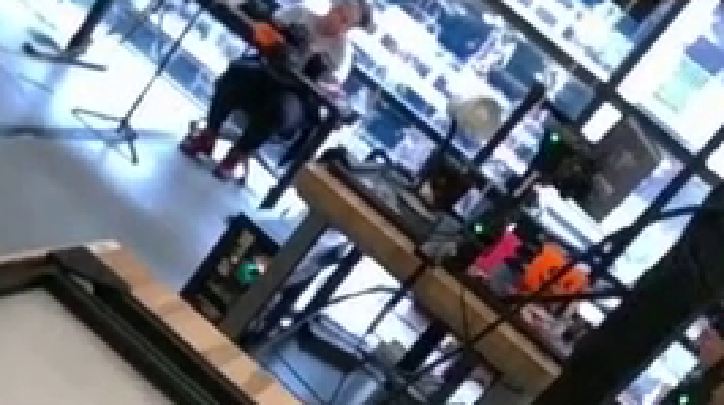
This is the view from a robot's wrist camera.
what is distance between the spot at 295,72 and the spot at 352,360
A) 0.70m B) 1.38m
Answer: B) 1.38m
what is distance between the spot at 327,42 and the spot at 9,330
A) 3.34m B) 1.73m C) 0.90m D) 0.47m
Answer: A) 3.34m
what is distance between the spot at 649,357 and the spot at 298,58
A) 7.11m B) 3.33m
Answer: B) 3.33m
Which has the lower depth value, the spot at 352,360 or the spot at 9,330?
A) the spot at 352,360 B) the spot at 9,330
Answer: B) the spot at 9,330
Estimate how far from the lens the spot at 104,395 is.
A) 0.07m B) 0.14m C) 0.65m D) 0.30m
Answer: C) 0.65m
Looking at this photo, what's the depth of the spot at 298,58?
A) 6.68m B) 3.85m
Answer: B) 3.85m
How far does the camera sit from the spot at 649,357?
A) 0.26m B) 0.41m C) 0.64m D) 1.00m
Answer: C) 0.64m
